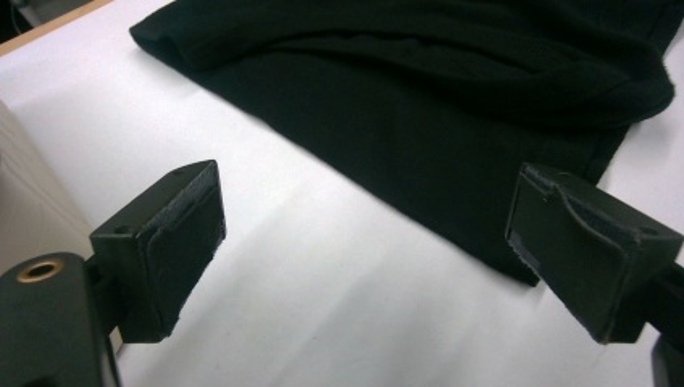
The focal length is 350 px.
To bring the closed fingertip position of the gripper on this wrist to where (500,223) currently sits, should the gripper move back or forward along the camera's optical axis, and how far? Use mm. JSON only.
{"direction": "forward", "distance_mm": 23}

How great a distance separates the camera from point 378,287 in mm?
128

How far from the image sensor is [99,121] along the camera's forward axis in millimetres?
221

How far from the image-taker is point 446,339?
114mm

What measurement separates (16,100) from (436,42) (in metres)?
0.298

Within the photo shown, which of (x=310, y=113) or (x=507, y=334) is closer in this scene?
(x=507, y=334)

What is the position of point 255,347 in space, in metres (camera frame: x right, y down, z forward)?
(-0.029, 0.054, 0.121)

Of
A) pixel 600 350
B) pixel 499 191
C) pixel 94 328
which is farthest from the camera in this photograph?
pixel 499 191

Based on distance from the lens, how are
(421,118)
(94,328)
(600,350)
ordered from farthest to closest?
(421,118), (600,350), (94,328)

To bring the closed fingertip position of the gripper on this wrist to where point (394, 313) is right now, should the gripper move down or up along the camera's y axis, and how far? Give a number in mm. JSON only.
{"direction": "down", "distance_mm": 36}

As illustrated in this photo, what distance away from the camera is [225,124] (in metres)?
0.200

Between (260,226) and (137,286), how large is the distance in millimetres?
87

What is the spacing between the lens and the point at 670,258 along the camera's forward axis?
6.1 centimetres

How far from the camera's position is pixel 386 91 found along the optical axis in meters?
0.191

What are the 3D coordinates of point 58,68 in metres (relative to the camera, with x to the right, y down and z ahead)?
(-0.224, -0.099, 0.275)

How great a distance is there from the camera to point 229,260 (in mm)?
144

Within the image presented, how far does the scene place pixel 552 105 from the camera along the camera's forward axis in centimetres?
15.6

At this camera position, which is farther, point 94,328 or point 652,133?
point 652,133

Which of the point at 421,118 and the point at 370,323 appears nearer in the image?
the point at 370,323

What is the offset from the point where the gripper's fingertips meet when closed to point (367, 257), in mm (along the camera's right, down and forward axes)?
(0, 19, 24)

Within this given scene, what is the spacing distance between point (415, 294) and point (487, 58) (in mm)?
139

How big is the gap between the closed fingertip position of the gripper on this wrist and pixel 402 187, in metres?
0.045

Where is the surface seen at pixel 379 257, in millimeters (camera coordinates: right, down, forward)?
(15, 25, 136)

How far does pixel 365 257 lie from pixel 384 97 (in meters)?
0.094

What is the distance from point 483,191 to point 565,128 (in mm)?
54

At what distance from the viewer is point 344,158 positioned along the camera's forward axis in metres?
0.169

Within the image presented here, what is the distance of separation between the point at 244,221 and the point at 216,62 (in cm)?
13.1
